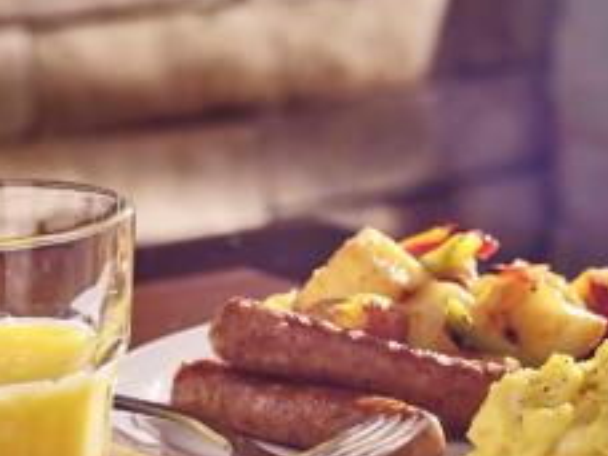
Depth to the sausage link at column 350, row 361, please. 97.2 centimetres
